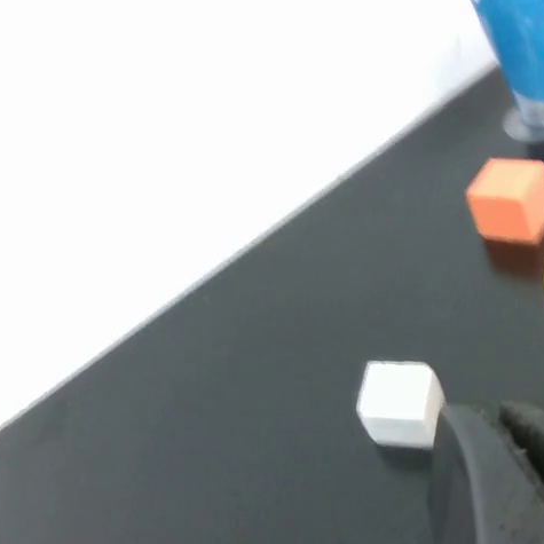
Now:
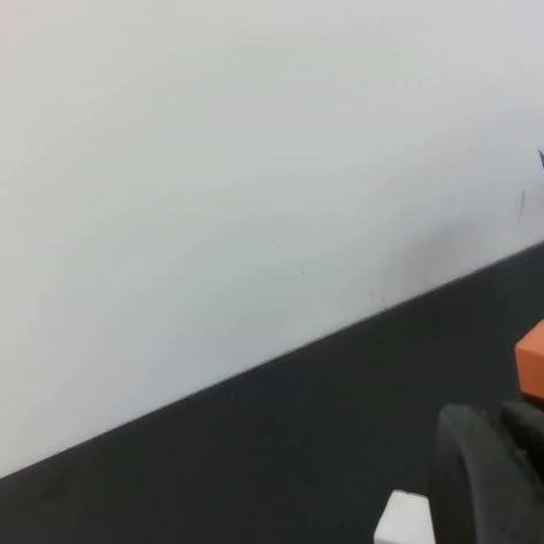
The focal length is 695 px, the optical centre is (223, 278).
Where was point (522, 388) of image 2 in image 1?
[482, 232]
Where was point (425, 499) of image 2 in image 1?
[403, 364]
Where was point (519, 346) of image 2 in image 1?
[470, 192]
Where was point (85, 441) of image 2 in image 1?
[75, 372]
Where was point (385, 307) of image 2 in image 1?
[339, 175]
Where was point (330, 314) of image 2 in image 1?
[286, 195]
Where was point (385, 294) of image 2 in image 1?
[337, 163]
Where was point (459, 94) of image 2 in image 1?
out of view
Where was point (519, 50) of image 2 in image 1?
out of view
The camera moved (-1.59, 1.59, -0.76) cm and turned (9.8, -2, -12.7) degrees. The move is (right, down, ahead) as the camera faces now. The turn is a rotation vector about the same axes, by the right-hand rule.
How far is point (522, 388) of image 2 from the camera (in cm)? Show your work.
Same point in image 1: (482, 232)
Lens distortion: small
Corrected for the turn = (482, 232) rotated by (-9.8, 2, 12.7) degrees = (503, 413)
Parallax in y = 413 - 388 = 25 px
Pixels from centre = 413 - 278 = 135 px
Depth = (focal length * move down - pixels from centre * move ahead) / parallax = (695 * 1.59 - 135 * (-0.76)) / 25 = (1105.05 - (-102.6)) / 25 = 1207.65 / 25 = 48.3 cm
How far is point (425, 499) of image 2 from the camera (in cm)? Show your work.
Same point in image 1: (403, 364)
Lens distortion: small
Corrected for the turn = (403, 364) rotated by (-9.8, 2, 12.7) degrees = (399, 532)
Parallax in y = 532 - 499 = 33 px
Pixels from centre = 532 - 278 = 254 px
Depth = (focal length * move down - pixels from centre * move ahead) / parallax = (695 * 1.59 - 254 * (-0.76)) / 33 = (1105.05 - (-193.04)) / 33 = 1298.09 / 33 = 39.3 cm
